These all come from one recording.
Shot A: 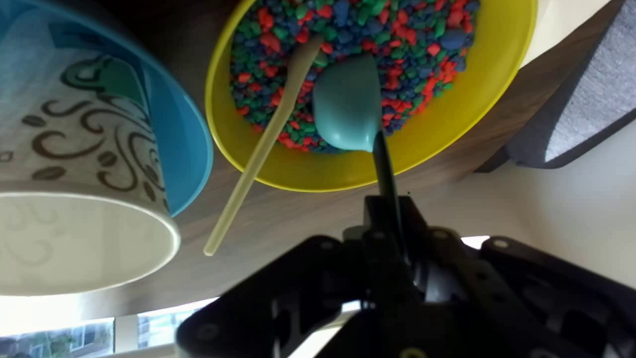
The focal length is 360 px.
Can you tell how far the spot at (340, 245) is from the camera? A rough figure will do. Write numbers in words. twelve centimetres
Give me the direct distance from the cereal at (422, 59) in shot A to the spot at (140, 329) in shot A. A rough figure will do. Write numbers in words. ninety centimetres
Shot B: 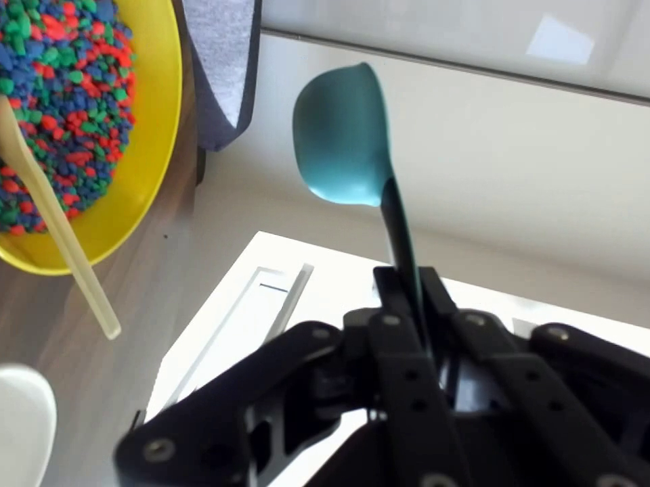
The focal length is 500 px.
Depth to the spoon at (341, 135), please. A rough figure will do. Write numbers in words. nineteen centimetres
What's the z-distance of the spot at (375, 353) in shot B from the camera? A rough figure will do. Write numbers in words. eleven centimetres
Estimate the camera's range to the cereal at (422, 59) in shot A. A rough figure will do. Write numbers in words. twenty-two centimetres
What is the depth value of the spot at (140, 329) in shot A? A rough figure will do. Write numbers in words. eighty-five centimetres
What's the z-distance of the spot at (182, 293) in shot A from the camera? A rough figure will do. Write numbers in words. fifty-three centimetres
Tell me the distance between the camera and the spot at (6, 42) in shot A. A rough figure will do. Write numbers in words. fifteen centimetres
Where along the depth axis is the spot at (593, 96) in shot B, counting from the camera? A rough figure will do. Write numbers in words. one hundred forty-nine centimetres
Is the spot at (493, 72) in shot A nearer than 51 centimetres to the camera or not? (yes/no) yes
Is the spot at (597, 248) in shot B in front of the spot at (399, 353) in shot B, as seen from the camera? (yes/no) no
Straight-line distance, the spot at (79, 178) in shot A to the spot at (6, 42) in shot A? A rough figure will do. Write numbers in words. nine centimetres
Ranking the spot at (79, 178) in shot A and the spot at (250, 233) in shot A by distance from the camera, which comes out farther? the spot at (250, 233) in shot A
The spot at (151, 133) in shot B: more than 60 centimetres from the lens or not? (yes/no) no
